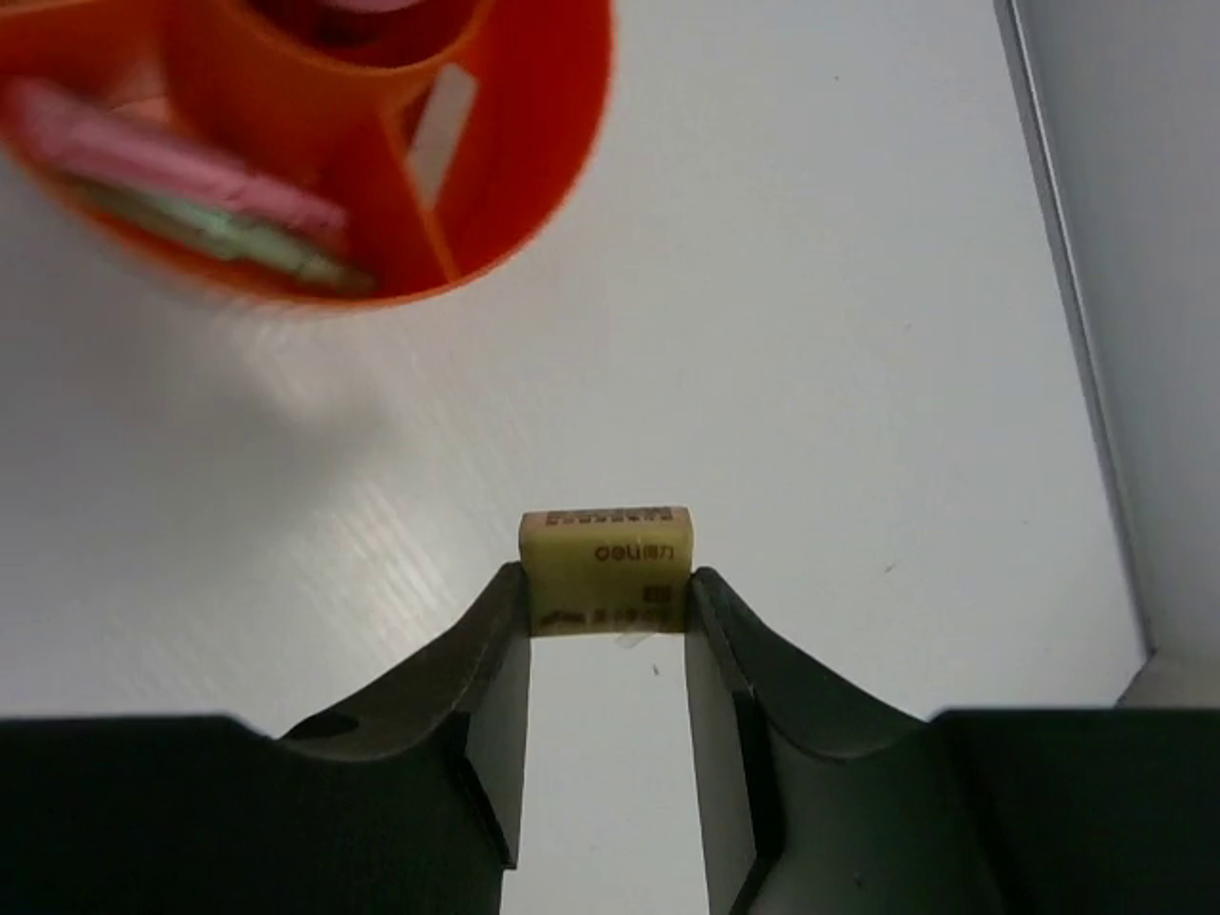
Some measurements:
The side rail at x=1079, y=313 stays put; if you carried the beige block at x=607, y=557 there, would you move it right or left across the image?
right
From the camera's point of view, does the side rail at x=1079, y=313 need to move closer or farther to get to the beige block at x=607, y=557?
closer
The side rail at x=1079, y=313 remains still. In the picture, must the beige block at x=607, y=557 travel down or up to get to it?
up
Quick one: the beige block at x=607, y=557 narrower than 0.02 m?
No.
